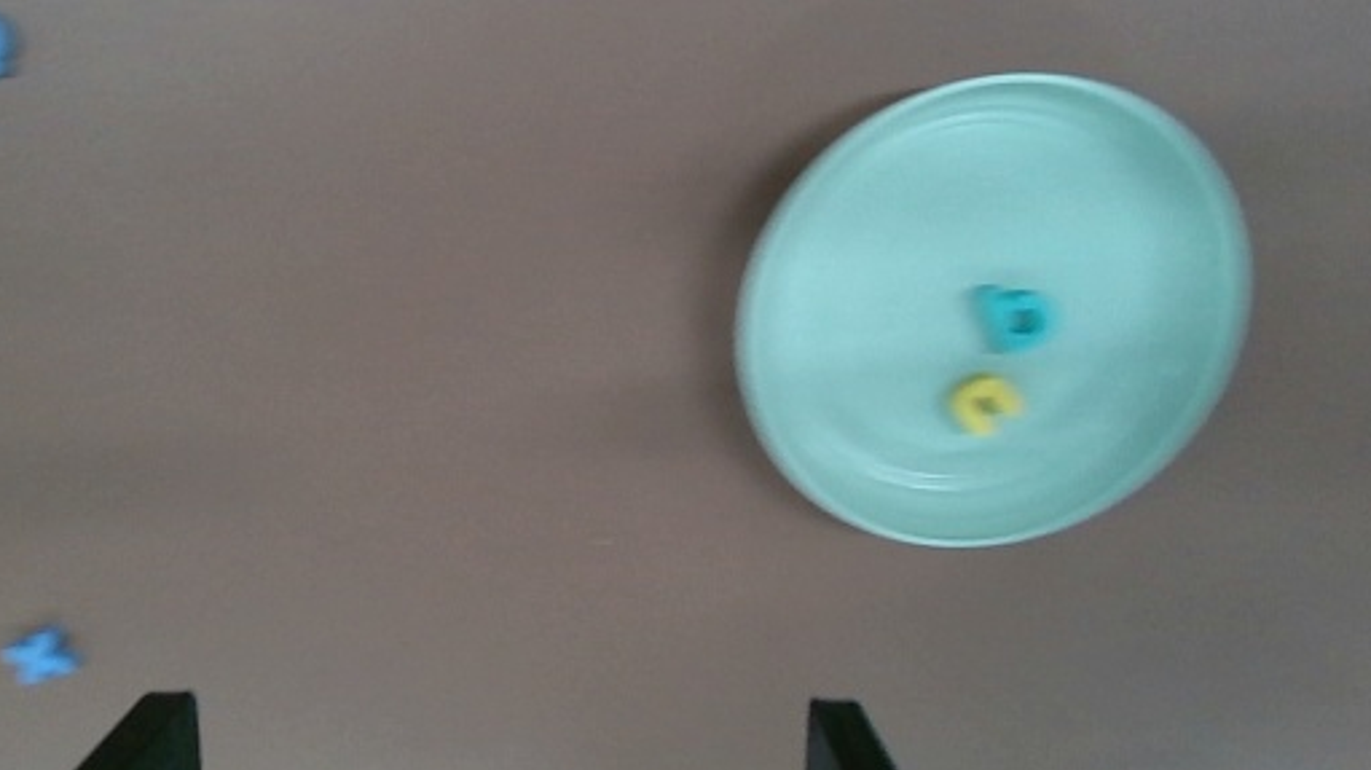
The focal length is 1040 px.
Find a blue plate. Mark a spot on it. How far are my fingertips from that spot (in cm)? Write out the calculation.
Where the fingertips would meet: at (512, 723), depth: about 16.4 cm
Blue plate: at (1066, 191), depth: about 41.3 cm
Forward = object depth - fingertip depth = 41.3 - 16.4 = 24.9 cm
Right of the fingertips: about 20.5 cm
Down from the fingertips: about -12.1 cm
Distance = sqrt(forward^2 + right^2 + down^2) = sqrt(24.9^2 + 20.5^2 + (-12.1)^2) = 34.4 cm
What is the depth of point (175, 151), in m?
0.414
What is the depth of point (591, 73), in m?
0.404
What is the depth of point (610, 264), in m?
0.430
